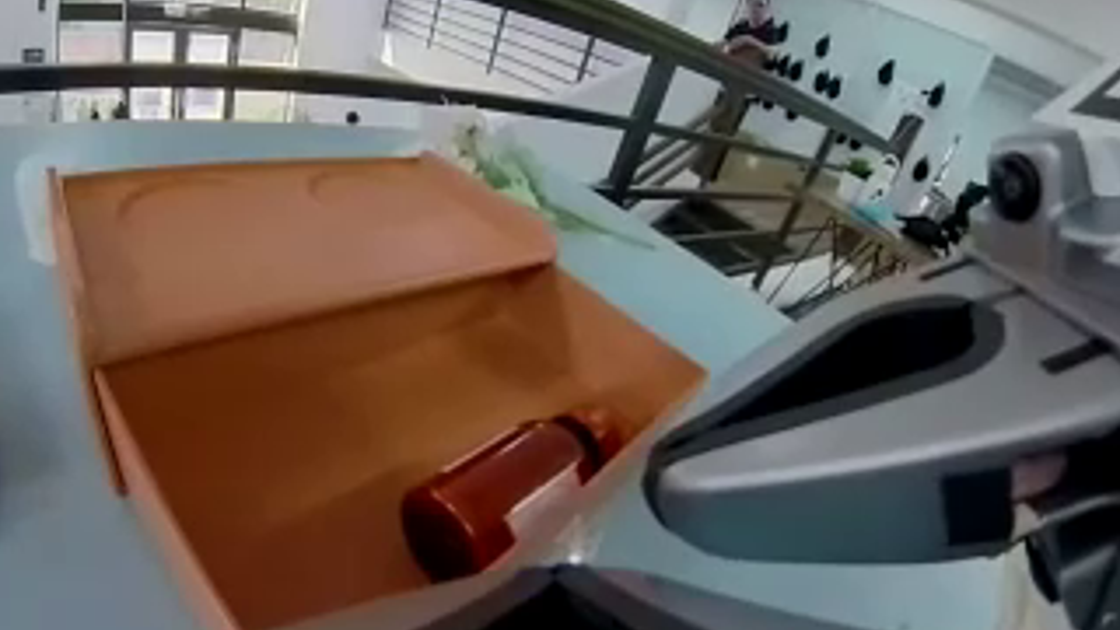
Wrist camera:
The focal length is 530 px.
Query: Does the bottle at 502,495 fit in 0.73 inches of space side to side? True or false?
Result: False.
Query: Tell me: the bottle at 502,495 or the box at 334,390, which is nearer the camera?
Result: The nearer to the camera, of the bottle at 502,495 and the box at 334,390, is the bottle.
